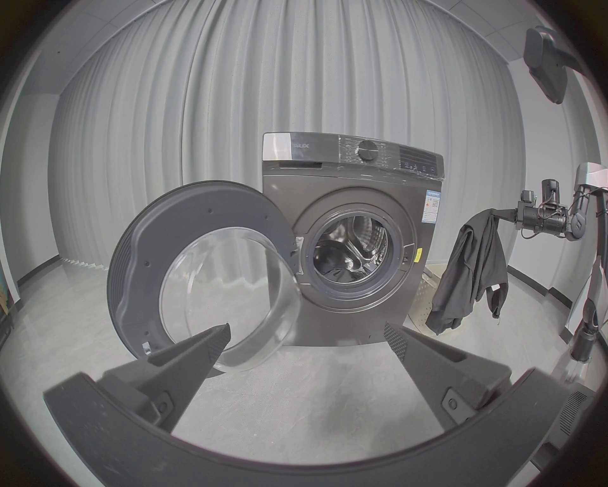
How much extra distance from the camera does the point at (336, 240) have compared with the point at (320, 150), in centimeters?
Approximately 41.0 centimetres
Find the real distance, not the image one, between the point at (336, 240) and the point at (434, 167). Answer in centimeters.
Approximately 54.0 centimetres
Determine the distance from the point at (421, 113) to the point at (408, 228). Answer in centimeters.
Approximately 102.4 centimetres
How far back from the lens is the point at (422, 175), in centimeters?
Approximately 42.8 centimetres
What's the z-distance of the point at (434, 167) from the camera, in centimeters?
Approximately 42.3 centimetres
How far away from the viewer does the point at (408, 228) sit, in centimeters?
Approximately 50.5 centimetres
